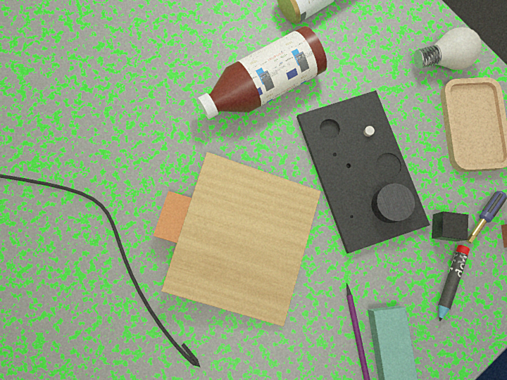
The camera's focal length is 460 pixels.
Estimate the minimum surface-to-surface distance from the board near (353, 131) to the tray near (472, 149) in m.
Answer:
0.06 m.
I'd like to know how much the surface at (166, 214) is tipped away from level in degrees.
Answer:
0°.
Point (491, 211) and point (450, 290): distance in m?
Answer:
0.11 m.
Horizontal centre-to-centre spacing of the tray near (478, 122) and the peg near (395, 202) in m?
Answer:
0.16 m.
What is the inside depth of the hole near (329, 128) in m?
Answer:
0.01 m.
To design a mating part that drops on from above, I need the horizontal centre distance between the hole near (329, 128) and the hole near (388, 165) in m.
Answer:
0.09 m.
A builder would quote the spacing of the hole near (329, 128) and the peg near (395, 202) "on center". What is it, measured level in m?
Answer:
0.12 m.
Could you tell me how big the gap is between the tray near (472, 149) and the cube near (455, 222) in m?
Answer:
0.06 m.
